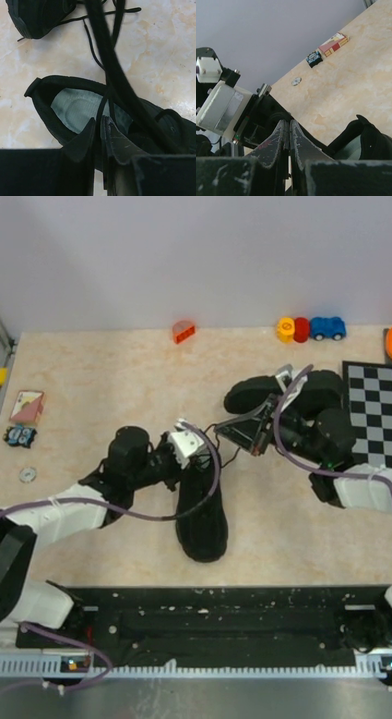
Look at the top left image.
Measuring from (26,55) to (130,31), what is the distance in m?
0.181

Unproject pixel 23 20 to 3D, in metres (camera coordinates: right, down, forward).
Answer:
(-0.096, -0.100, 0.227)

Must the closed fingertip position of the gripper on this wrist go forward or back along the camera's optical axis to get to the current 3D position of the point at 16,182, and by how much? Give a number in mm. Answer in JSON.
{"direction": "back", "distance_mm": 117}

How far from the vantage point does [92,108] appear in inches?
7.65

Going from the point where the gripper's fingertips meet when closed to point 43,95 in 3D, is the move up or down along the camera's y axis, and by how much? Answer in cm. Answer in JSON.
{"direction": "up", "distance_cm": 2.2}

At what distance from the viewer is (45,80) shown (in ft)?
0.509

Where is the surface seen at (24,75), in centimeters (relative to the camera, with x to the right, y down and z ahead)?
(-12.4, -3.7, 29.7)

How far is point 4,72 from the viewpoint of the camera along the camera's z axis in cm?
30.6

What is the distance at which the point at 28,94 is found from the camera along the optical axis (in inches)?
5.82

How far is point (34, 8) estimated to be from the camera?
22.5cm

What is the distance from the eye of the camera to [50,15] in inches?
9.79

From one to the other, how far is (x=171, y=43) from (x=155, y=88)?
78mm

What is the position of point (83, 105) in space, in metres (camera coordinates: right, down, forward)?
(-0.017, 0.008, 0.199)

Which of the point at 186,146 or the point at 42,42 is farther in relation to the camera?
the point at 42,42

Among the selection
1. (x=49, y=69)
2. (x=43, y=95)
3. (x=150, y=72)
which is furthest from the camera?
(x=49, y=69)

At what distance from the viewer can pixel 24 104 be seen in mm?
280

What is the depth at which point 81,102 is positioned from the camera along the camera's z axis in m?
0.200

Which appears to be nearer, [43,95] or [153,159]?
[153,159]

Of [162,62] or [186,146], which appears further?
[162,62]

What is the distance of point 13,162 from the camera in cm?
3.3

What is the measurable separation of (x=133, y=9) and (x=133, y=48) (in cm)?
7.5

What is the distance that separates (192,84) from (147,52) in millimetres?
79

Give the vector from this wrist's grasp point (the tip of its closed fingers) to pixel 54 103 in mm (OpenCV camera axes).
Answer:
(-51, -14, 48)

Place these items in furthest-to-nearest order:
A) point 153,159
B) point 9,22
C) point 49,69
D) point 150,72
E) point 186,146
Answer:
point 9,22 > point 49,69 > point 150,72 > point 186,146 > point 153,159

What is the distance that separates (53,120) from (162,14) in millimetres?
244

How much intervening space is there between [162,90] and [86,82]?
0.127 metres

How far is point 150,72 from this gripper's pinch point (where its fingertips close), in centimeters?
14.1
